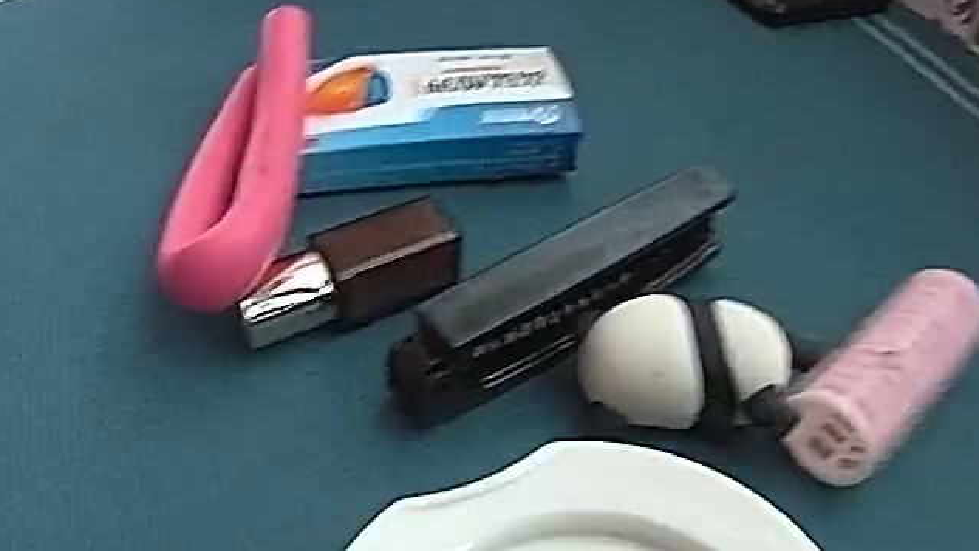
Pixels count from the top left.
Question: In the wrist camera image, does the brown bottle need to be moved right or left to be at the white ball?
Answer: right

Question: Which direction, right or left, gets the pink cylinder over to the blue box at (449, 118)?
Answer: left

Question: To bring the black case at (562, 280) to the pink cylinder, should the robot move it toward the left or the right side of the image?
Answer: right

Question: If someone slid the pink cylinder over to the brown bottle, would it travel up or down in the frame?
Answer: up

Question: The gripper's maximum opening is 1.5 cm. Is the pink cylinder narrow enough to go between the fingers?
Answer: no

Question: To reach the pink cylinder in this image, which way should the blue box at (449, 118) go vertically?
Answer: down

